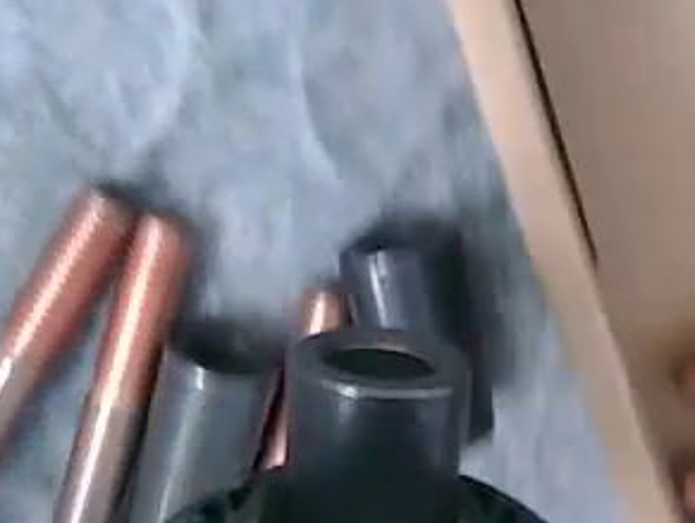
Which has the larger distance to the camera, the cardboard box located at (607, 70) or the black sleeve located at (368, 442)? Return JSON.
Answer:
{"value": "cardboard box"}
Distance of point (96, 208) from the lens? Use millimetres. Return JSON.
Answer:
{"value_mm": 161}
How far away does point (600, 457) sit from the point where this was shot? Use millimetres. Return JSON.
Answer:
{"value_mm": 182}
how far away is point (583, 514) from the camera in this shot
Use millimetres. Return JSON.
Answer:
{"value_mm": 188}
